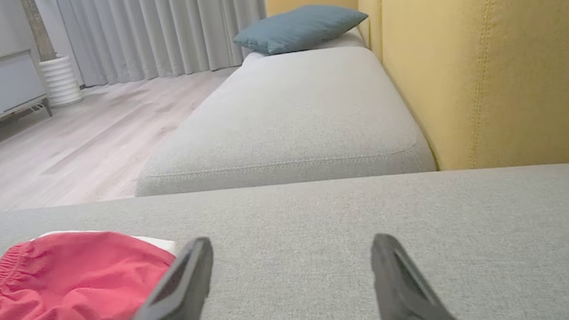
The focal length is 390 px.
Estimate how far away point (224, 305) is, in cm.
31.5
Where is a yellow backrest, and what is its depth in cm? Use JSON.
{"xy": [533, 30], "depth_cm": 48.8}
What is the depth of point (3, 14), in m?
2.954
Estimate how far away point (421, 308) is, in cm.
8.1
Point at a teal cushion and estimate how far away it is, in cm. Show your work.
Position in the image: (291, 31)
Edge pixels: (244, 47), (357, 11)
Apparent size = sqrt((357 - 244)^2 + (47 - 11)^2) = 119 px
Actual size: about 52.8 cm
Distance from the camera = focal length * actual size / apparent size = 390 * 52.8 / 119 = 173.0 cm
